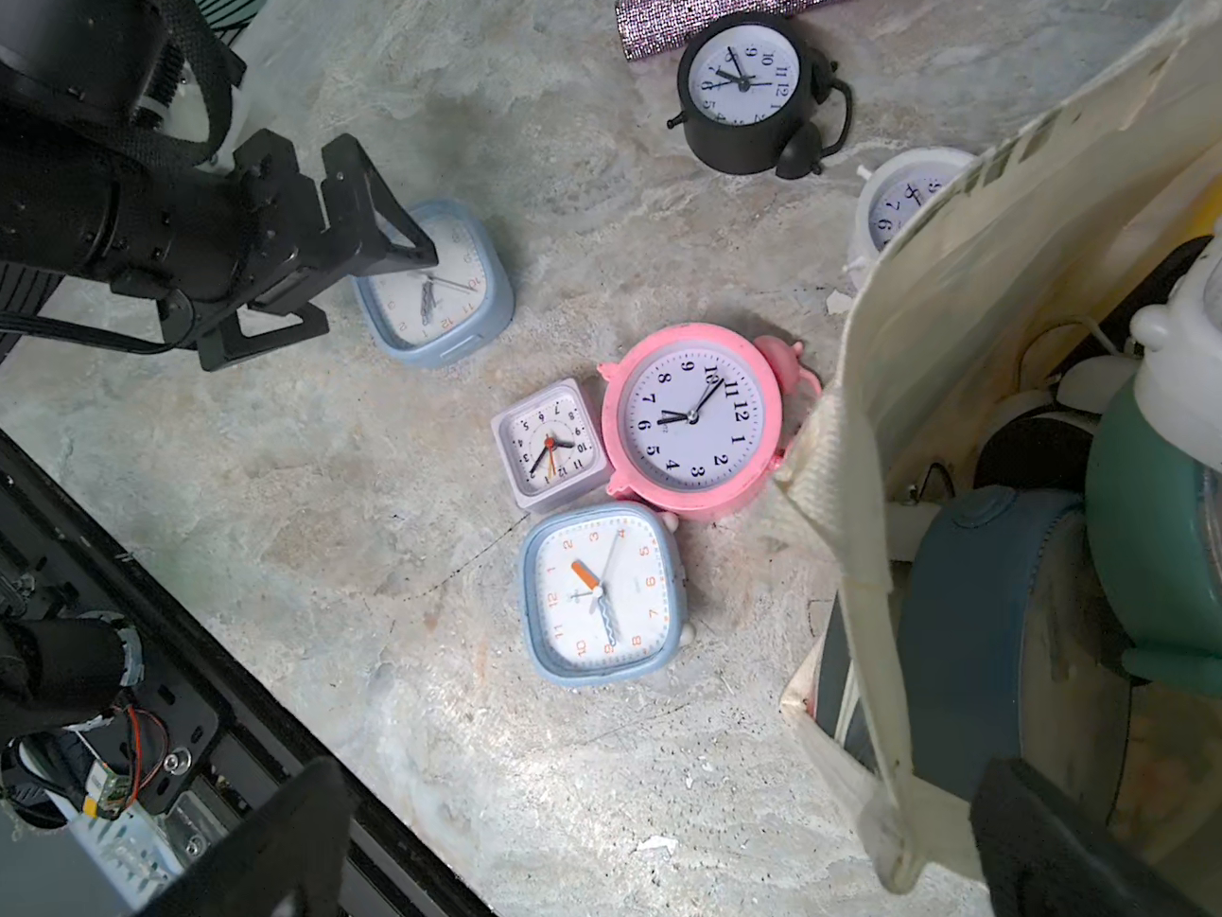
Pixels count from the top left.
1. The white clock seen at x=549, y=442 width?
0.062 meters
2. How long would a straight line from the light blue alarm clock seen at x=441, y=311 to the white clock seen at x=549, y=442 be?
0.117 meters
